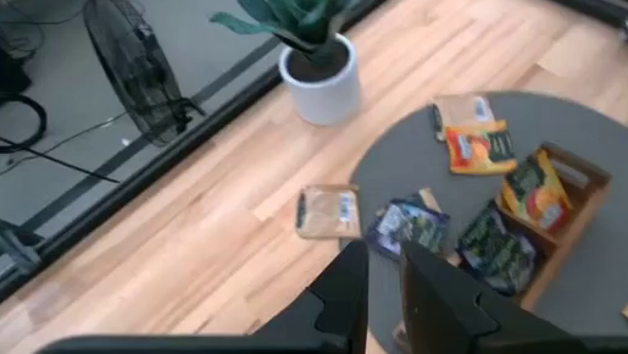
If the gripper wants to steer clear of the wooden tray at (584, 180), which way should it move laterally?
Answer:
left
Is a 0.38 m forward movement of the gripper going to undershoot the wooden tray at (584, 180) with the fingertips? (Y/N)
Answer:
N
